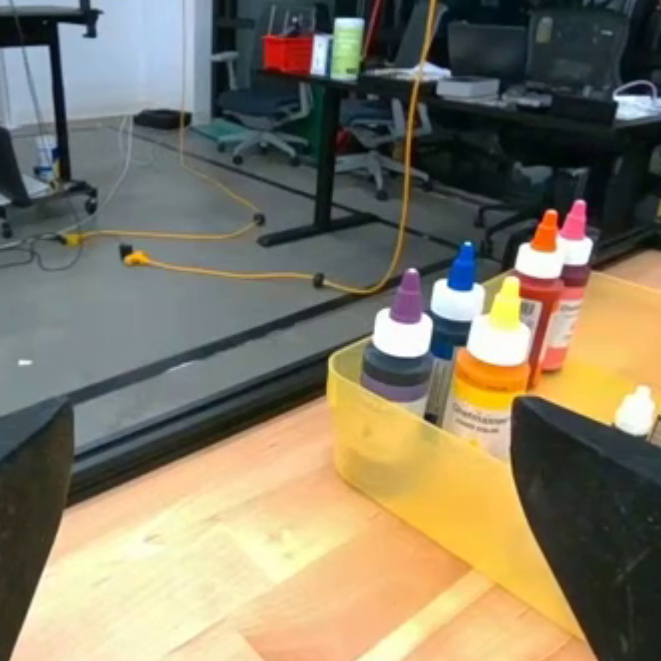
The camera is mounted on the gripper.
How far is the yellow bin at pixel (387, 433) laterally from where the fingertips are? (in mm)
For the yellow bin at pixel (387, 433): 62 mm to the right.

Advance the TCP 300 mm along its approach direction: would it remain short of the yellow bin at pixel (387, 433)?
no

